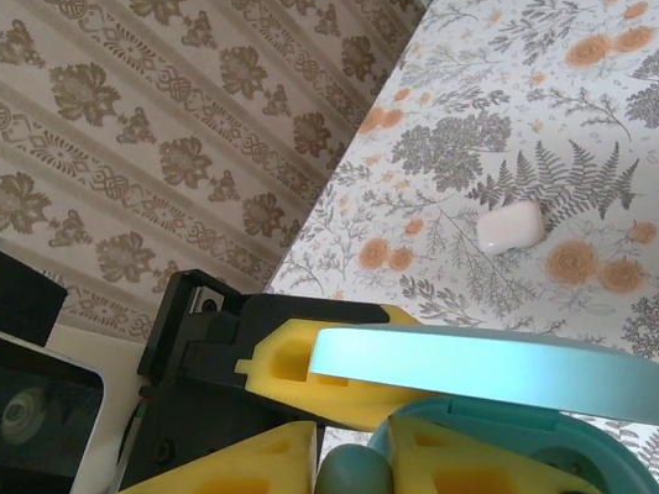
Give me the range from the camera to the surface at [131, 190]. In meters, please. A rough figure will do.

approximately 0.59 meters

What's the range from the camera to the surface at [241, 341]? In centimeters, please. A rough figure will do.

approximately 12 centimeters

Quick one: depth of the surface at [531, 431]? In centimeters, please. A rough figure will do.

approximately 9 centimeters

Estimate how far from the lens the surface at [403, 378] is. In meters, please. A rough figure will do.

approximately 0.07 meters

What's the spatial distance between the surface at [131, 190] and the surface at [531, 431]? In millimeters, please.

approximately 586 millimeters

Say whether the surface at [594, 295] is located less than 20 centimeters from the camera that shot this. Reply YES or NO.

NO

